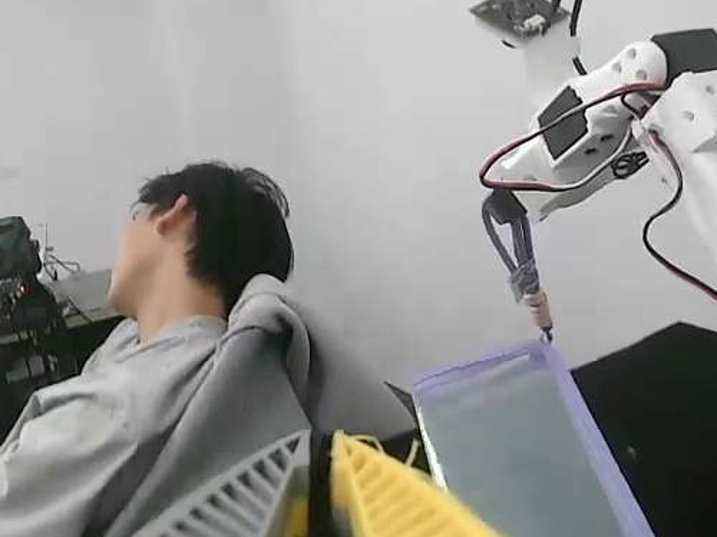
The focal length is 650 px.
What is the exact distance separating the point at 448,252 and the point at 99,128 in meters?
1.337

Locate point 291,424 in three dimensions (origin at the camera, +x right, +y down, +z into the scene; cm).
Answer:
(-6.9, 16.0, 67.7)

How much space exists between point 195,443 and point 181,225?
10.53 inches

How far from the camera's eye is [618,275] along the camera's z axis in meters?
0.932

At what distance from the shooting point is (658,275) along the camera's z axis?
869 mm

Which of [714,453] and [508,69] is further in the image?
[508,69]

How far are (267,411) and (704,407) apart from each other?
407mm

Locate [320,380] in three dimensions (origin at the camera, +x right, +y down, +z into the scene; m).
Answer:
(-0.041, 0.120, 0.707)

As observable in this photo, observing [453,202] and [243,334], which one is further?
[453,202]

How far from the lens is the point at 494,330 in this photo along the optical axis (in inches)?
48.00

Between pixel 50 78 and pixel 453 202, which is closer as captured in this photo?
pixel 453 202

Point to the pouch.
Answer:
[525,477]

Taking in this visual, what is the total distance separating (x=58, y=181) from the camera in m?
2.051

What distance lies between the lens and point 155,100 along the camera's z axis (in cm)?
207.0

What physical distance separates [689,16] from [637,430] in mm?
460

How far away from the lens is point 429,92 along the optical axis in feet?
3.839

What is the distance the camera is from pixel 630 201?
87.3 cm

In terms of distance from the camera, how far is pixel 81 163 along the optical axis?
2063 millimetres
